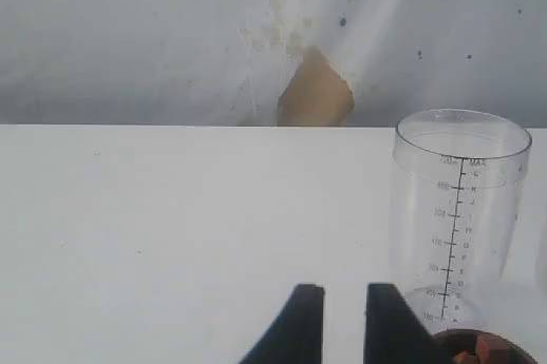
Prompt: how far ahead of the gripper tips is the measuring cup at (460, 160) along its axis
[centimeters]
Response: Around 17.9 cm to go.

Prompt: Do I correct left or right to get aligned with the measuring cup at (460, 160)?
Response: Should be right.

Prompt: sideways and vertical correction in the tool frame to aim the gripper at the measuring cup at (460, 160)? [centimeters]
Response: Move 6.9 cm right and 2.5 cm down.

